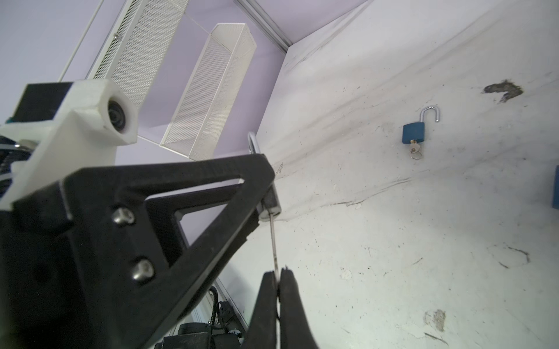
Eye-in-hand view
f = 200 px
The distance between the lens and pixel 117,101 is 124 millimetres.
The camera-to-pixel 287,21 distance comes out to 629 millimetres.
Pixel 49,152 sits 93 millimetres from the camera.
